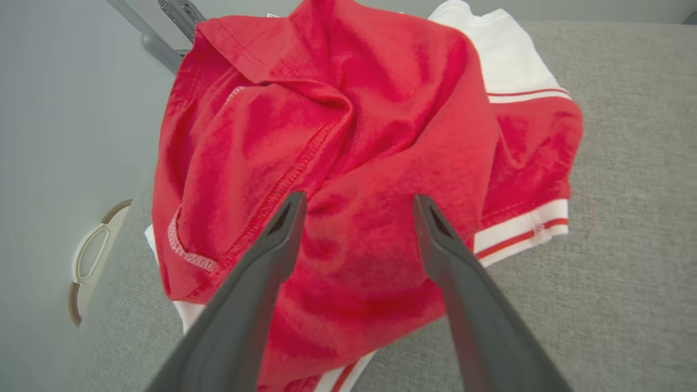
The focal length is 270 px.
Q: Is it the case that point (580, 35) is closer to the camera than point (125, 193)?
[1] Yes
[2] No
A: 1
Q: Is it the case that point (413, 340) is closer to the camera than point (117, 292)?
[1] No
[2] Yes
A: 2
Q: Estimate the true distance between point (117, 292) and point (379, 111).
[1] 21.2 centimeters
[2] 41.6 centimeters
A: 1
Q: At what distance from the camera does point (341, 356) appear?
[1] 22.2 centimeters
[2] 10.5 centimeters
[3] 15.3 centimeters
[4] 32.4 centimeters
A: 2
Q: So how far away from us is point (379, 111) in this picture?
[1] 11.9 centimeters
[2] 6.2 centimeters
[3] 3.3 centimeters
[4] 1.7 centimeters
A: 1
Q: i need the depth for point (276, 167)
[1] 21.7 centimeters
[2] 6.7 centimeters
[3] 12.1 centimeters
[4] 39.2 centimeters
A: 3
